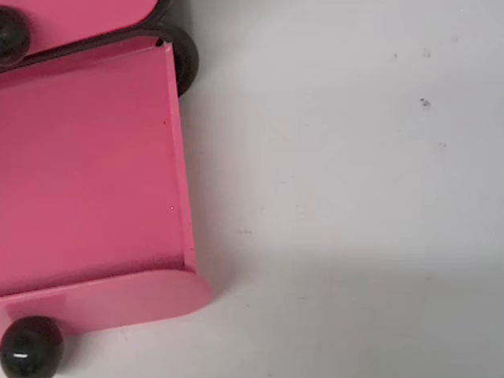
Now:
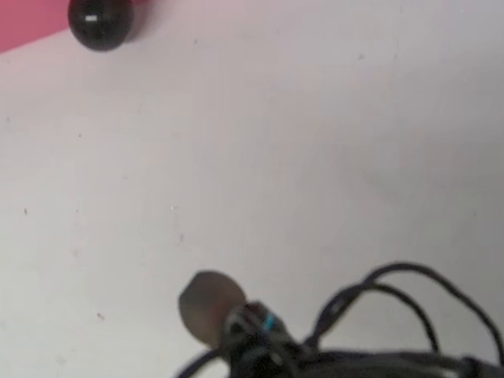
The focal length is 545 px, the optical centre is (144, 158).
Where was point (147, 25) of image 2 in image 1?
[76, 359]
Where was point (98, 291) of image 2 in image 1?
out of view
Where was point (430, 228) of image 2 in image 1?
out of view
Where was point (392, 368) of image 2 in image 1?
moved
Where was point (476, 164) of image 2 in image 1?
out of view
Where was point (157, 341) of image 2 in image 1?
out of view
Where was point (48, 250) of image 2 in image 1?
out of view
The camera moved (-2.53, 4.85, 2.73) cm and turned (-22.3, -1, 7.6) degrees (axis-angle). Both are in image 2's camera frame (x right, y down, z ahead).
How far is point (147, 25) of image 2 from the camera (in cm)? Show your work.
In image 1: (76, 359)
Lens distortion: small, but non-square pixels can throw off triangulation
Depth by eye ≈ 27.0 cm
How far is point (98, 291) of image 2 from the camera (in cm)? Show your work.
In image 1: out of view, so can't triangulate
Depth by eye ≈ 24.6 cm
